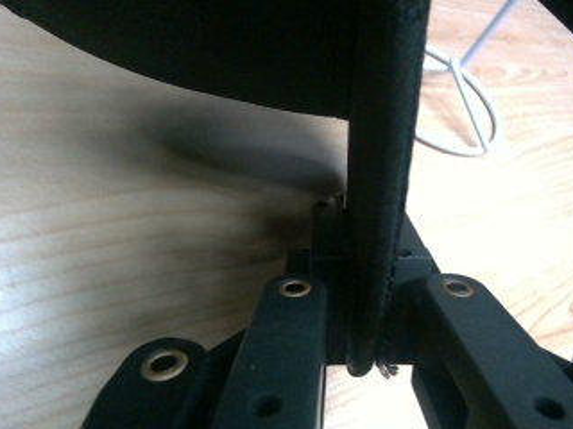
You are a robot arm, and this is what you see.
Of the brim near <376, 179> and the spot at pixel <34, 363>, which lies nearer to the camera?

The brim near <376, 179>.

